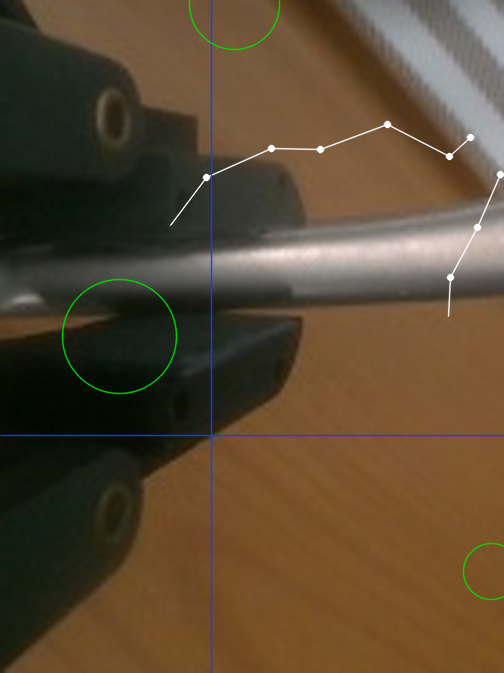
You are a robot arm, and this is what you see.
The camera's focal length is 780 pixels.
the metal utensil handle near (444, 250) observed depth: 3.8 inches
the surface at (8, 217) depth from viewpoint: 3.1 inches
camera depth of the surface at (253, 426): 8.1 inches
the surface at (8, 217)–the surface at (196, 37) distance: 4.7 inches
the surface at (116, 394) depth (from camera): 3.1 inches
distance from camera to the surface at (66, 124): 2.5 inches
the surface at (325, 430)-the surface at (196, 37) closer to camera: The surface at (196, 37)
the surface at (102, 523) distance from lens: 2.9 inches
